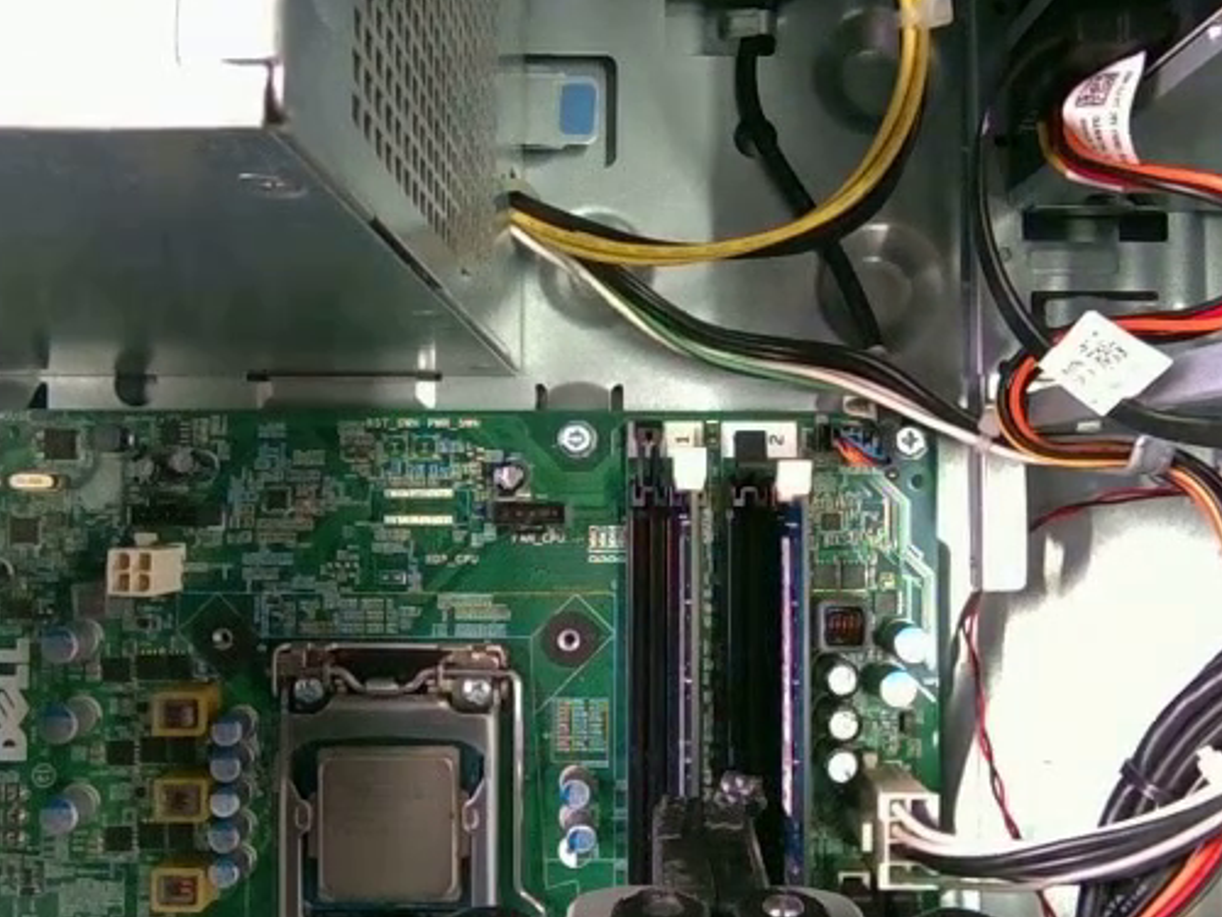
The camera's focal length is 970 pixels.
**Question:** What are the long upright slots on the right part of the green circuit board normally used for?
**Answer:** Holding memory modules

**Question:** Camera-to-processor seen at (x=394, y=820) range, in cm?
**Answer:** 20.2 centimetres.

**Question:** Quick one: is the processor seen at (x=394, y=820) under 1.6 centimetres wide? Yes or no?
**Answer:** No.

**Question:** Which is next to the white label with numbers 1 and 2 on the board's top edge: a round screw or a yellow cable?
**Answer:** A round screw

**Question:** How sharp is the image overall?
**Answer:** The image is a little soft, so the small print is hard to read.

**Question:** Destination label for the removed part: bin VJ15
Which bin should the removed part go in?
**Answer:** VJ15

